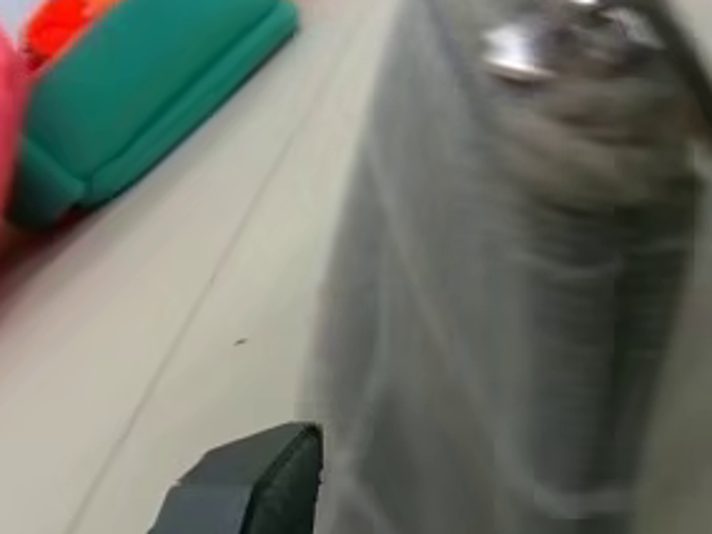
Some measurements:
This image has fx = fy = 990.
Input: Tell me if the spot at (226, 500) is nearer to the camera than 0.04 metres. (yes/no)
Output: No
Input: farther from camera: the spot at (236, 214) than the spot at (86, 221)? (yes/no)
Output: No
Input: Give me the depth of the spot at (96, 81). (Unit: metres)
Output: About 0.619 metres
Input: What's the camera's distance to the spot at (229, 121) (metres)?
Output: About 0.636 metres
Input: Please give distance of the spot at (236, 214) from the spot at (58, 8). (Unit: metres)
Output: About 0.253 metres
